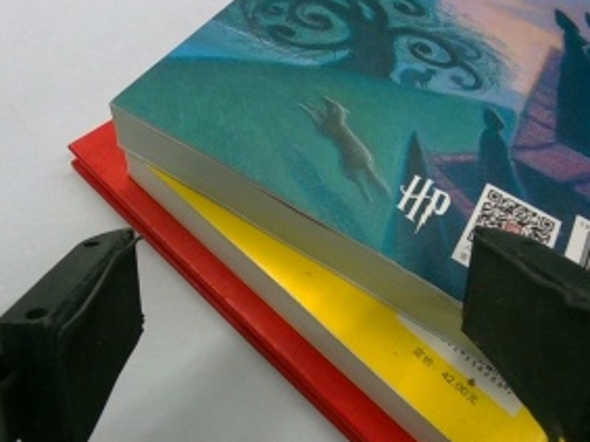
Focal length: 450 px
- distance the surface at (x=422, y=176) to the yellow book at (x=326, y=311): 4.2 cm
- camera-to-surface at (x=180, y=59) distance: 12.3 cm
- the yellow book at (x=326, y=311) distance from lens: 11.9 cm
- the surface at (x=555, y=309) range from camera: 7.2 cm
